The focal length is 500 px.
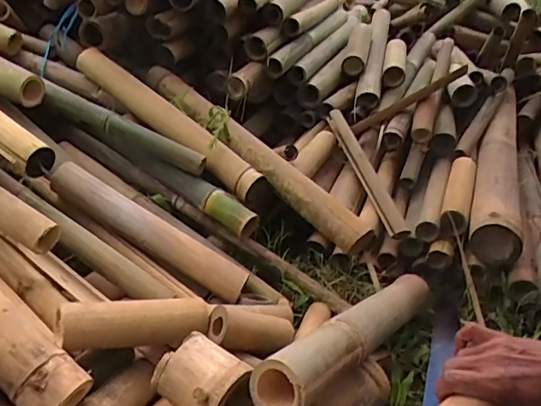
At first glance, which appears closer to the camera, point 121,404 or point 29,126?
point 121,404

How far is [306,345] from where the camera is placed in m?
0.590

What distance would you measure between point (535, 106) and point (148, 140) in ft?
3.460

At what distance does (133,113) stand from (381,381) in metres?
0.786

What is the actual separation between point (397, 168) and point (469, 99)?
267 mm

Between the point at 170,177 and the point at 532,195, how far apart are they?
842 millimetres

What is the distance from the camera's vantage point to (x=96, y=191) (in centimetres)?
87.4

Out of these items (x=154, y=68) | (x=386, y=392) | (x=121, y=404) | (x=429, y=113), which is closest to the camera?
(x=121, y=404)

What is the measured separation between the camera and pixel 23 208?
72.3 cm

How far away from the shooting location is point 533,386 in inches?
18.02

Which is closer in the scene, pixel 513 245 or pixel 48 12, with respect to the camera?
pixel 513 245

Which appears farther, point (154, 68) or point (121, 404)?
point (154, 68)

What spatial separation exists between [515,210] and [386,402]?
0.455 metres

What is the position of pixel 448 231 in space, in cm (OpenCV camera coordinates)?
(34.3, 5.5, 96.3)

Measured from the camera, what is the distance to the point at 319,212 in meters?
0.919

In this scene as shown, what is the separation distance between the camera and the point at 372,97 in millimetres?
1295

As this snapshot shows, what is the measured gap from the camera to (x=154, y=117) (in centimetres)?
109.8

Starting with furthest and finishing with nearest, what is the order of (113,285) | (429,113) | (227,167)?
1. (429,113)
2. (227,167)
3. (113,285)

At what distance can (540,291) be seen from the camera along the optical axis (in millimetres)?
886

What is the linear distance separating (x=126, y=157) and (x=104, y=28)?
1.241 ft

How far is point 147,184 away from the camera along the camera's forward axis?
1004 mm

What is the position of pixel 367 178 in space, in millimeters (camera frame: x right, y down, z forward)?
(211, -53, 1082)

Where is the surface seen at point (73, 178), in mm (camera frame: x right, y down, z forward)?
(-346, -43, 876)
